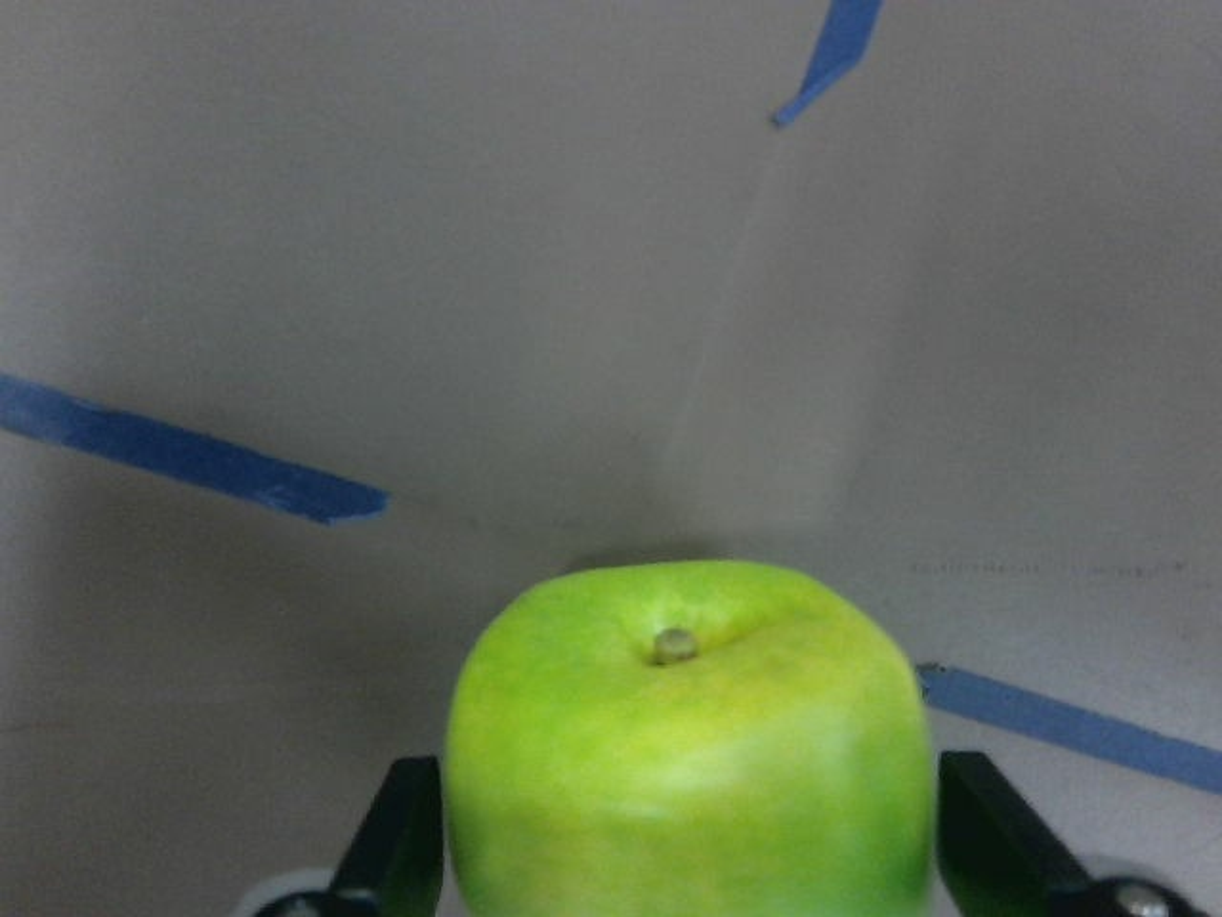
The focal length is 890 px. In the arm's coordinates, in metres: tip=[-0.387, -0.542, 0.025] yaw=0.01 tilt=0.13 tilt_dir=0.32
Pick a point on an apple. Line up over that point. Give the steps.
Apple: pixel (688, 747)
Where the gripper would land: (684, 779)
Gap right in the image ~ -0.006 m
Gap up in the image ~ 0.019 m
Image right, in the arm's axes = (cos(yaw), sin(yaw)) = (cos(0.01), sin(0.01)) = (1.000, 0.010)
Image up, in the arm's axes = (-sin(yaw), cos(yaw)) = (-0.010, 1.000)
Move = gap right * image right + gap up * image up = -0.006 * (1.000, 0.010) + 0.019 * (-0.010, 1.000) = (-0.006, 0.019) m
New position = tip + move = (-0.387, -0.542) + (-0.006, 0.019) = (-0.393, -0.523) m
Length of the move = sqrt((-0.006)**2 + 0.019**2) = 0.01992 m
Already lined up (within 0.02 m)? 0.01992 < 0.02, so yes
